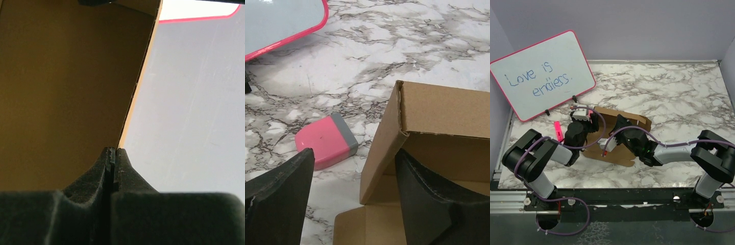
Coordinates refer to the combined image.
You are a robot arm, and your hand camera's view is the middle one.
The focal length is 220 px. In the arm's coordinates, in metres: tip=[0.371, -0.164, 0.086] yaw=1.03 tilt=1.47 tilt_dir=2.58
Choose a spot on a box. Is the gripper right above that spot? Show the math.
Box: at (477, 117)
Where the gripper would land: (344, 187)
Offset right in the picture ≈ 0.055 m
Offset up in the picture ≈ -0.006 m (measured parallel to the ground, though from here the point appears above the landing spot)
Picture right, in the arm's axes = (cos(yaw), sin(yaw)) = (cos(1.03), sin(1.03)) = (0.515, 0.857)
Picture up, in the arm's axes = (-sin(yaw), cos(yaw)) = (-0.857, 0.515)
Move = offset right * picture right + offset up * picture up = 0.055 * (0.515, 0.857) + (-0.006) * (-0.857, 0.515) = (0.033, 0.044) m
New position = tip + move = (0.371, -0.164) + (0.033, 0.044) = (0.404, -0.120) m
Distance to move = sqrt(0.033^2 + 0.044^2) = 0.055 m
Lined up (within 0.02 m)? 0.055 >= 0.02, so no
